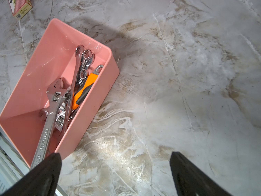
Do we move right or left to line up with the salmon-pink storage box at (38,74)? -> left
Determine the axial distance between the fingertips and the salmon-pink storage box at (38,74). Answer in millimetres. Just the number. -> 184
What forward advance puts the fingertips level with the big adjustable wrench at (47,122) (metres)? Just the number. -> 0.123
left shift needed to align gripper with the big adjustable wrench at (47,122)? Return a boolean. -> True
